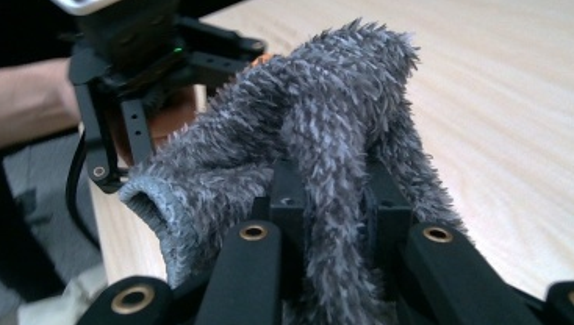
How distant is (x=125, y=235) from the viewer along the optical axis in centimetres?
26.7

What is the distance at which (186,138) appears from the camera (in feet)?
0.319

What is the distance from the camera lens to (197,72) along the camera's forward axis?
19.8 cm

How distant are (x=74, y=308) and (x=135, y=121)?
0.252 meters

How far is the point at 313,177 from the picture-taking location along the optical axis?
8.1cm

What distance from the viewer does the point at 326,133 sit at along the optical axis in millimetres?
83

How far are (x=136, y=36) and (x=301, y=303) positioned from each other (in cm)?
16.1

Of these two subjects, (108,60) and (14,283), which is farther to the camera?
(14,283)

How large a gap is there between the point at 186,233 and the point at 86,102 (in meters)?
0.126

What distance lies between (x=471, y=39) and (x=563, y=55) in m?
0.086

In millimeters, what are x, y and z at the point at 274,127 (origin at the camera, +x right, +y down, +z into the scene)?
(-3, -10, 93)

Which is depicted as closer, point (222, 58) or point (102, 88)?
point (102, 88)

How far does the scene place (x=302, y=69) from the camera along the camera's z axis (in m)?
0.089

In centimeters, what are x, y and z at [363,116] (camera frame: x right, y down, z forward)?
(2.0, -1.2, 8.7)

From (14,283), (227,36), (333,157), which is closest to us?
(333,157)

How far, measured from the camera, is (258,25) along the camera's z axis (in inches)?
19.34

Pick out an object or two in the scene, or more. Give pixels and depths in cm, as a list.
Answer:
- cloth (313, 121): 8.4 cm

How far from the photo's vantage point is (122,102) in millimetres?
182
